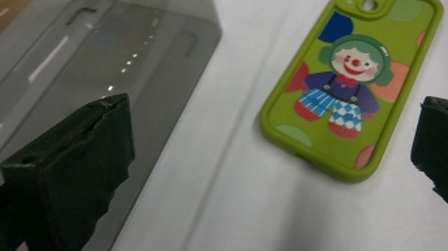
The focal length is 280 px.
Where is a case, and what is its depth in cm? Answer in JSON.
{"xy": [331, 111], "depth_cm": 17.4}
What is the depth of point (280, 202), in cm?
16.4
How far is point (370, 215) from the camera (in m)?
0.154
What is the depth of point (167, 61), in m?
0.166
